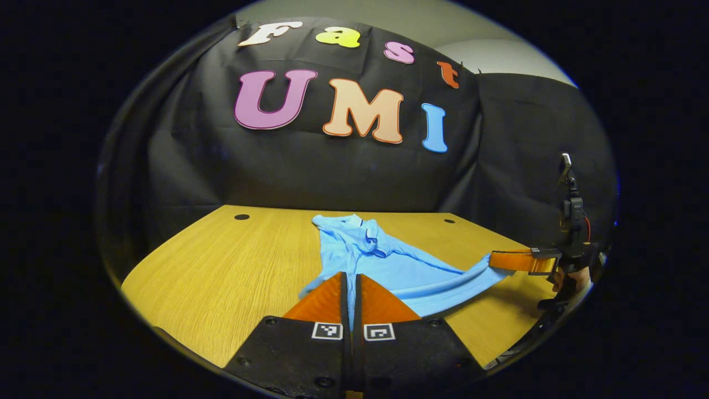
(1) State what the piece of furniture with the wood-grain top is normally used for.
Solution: Holding things or working on
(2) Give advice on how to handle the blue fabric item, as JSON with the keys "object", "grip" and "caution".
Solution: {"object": "light blue garment", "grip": "pinch the fabric gently at an edge or corner", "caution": "lift slowly and avoid pulling hard so it does not stretch"}
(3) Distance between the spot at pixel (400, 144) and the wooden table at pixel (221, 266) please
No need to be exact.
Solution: Close to 30 in.
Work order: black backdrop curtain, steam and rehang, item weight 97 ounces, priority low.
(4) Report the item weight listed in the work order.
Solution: 97 ounces
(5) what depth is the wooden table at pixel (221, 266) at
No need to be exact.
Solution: I'd estimate 10 in.
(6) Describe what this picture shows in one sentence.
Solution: A fisheye view shows a gripper with orange fingers and a second orange-tipped gripper at the right holding a light blue garment over a wooden table, with colourful letters reading "Fast UMI" on a black curtain behind.
